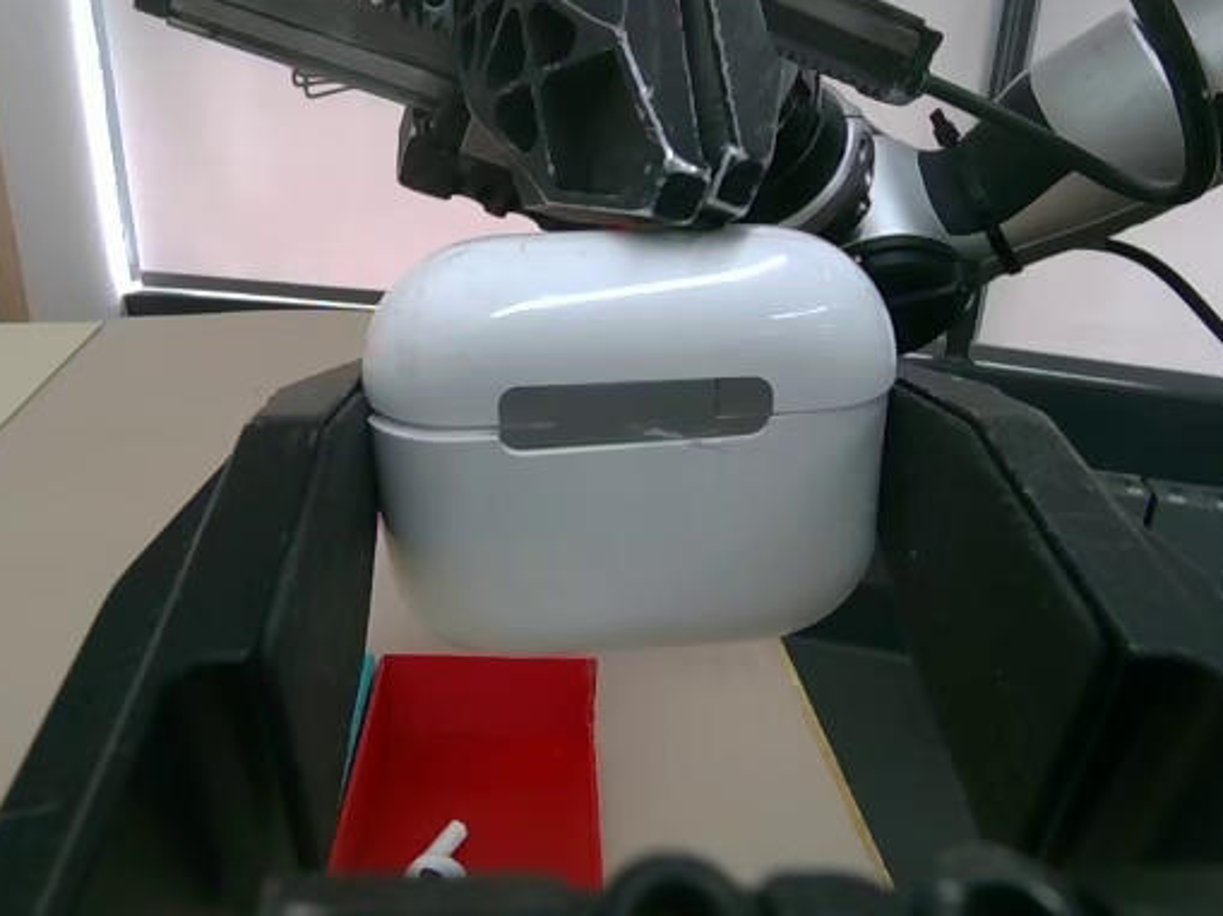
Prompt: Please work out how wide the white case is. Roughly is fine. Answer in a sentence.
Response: The width of the white case is 2 in.

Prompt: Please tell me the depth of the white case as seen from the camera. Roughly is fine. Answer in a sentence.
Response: Seen from the camera, the white case lies at a depth of 3 in.

